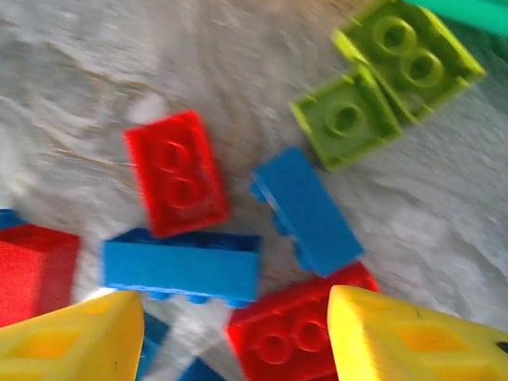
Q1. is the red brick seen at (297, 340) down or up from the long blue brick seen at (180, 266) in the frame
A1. Down

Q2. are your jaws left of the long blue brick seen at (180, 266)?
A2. No

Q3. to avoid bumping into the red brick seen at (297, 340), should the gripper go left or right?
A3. Left

